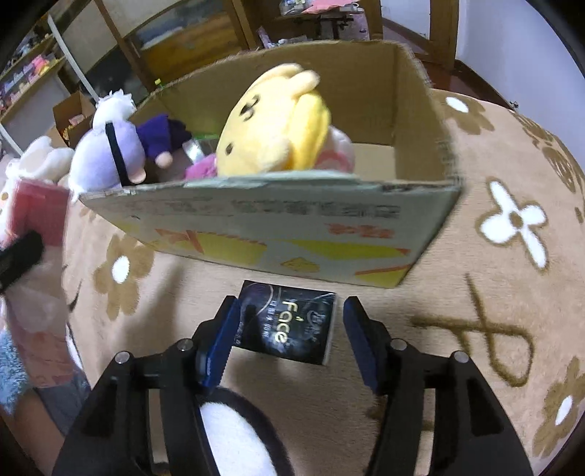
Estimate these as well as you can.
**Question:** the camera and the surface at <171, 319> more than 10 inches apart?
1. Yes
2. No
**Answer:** 2

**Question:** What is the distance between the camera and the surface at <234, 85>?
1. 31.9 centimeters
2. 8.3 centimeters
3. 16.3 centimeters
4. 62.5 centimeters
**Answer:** 3

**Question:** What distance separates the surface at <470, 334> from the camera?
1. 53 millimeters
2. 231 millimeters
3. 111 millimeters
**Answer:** 3

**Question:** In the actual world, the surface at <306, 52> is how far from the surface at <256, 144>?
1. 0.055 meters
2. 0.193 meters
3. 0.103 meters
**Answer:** 3

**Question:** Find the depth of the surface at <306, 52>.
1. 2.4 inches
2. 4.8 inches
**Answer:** 2

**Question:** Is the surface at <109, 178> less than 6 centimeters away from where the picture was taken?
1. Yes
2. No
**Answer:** 2

